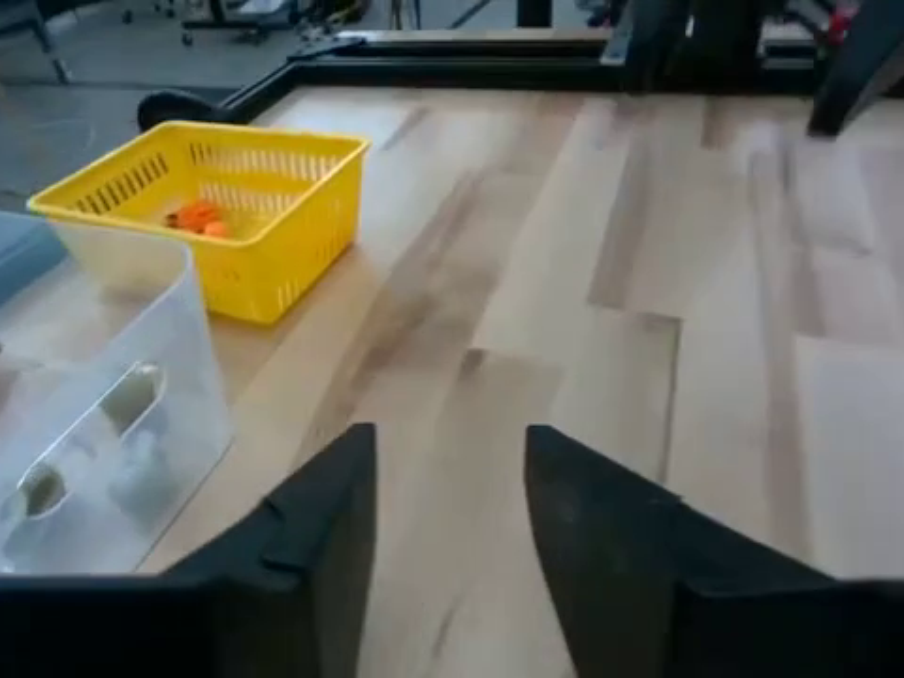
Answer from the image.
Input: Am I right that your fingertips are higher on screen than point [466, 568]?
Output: Yes.
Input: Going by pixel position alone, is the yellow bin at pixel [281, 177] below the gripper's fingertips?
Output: No.
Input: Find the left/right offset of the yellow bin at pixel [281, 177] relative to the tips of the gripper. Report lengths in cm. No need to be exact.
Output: Left by 8 centimeters.
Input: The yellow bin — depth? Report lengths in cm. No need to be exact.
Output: 36 centimeters.
